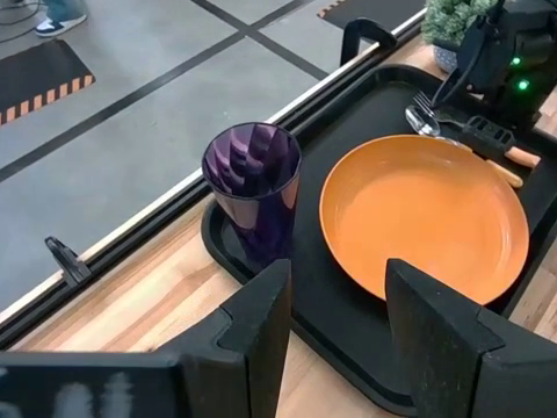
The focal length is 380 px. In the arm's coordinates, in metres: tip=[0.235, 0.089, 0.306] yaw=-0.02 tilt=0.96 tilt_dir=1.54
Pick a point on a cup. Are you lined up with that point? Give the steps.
Cup: pixel (251, 164)
Where the gripper would land if lowered vertically: (318, 416)
Gap right in the image ~ -0.067 m
Gap up in the image ~ 0.209 m
Image right, in the arm's axes = (cos(yaw), sin(yaw)) = (cos(-0.02), sin(-0.02)) = (1.000, -0.020)
Image up, in the arm's axes = (-sin(yaw), cos(yaw)) = (0.020, 1.000)
Move = gap right * image right + gap up * image up = -0.067 * (1.000, -0.020) + 0.209 * (0.020, 1.000) = (-0.063, 0.210) m
Goal = tip + move = (0.235, 0.089) + (-0.063, 0.210) = (0.172, 0.299) m
Length of the move = sqrt((-0.063)**2 + 0.210**2) = 0.219 m
Lined up (within 0.02 m)? 0.219 >= 0.02, so no
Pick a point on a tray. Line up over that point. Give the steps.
Tray: pixel (341, 319)
Where the gripper would land if lowered vertically: (318, 416)
Gap right in the image ~ 0.028 m
Gap up in the image ~ 0.098 m
Image right, in the arm's axes = (cos(yaw), sin(yaw)) = (cos(-0.02), sin(-0.02)) = (1.000, -0.020)
Image up, in the arm's axes = (-sin(yaw), cos(yaw)) = (0.020, 1.000)
Move = gap right * image right + gap up * image up = 0.028 * (1.000, -0.020) + 0.098 * (0.020, 1.000) = (0.030, 0.097) m
Goal = tip + move = (0.235, 0.089) + (0.030, 0.097) = (0.265, 0.186) m
Length of the move = sqrt(0.030**2 + 0.097**2) = 0.102 m
Lined up before moving (within 0.02 m)? 0.102 >= 0.02, so no
